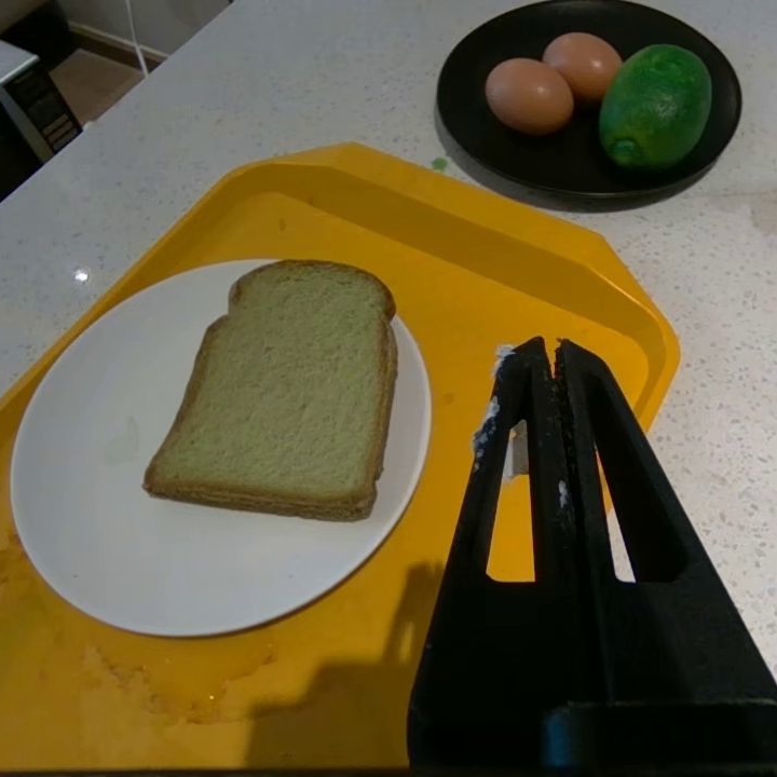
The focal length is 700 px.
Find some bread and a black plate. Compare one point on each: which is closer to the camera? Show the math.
Bread: pixel (272, 449), depth ≈ 33.4 cm
Black plate: pixel (559, 163), depth ≈ 45.1 cm
Depths: 33.4 < 45.1
Closer: bread
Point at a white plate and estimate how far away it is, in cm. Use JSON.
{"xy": [171, 568], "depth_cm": 31.9}
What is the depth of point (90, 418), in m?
0.359
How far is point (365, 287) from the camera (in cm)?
36.5
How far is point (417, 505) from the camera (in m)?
0.344
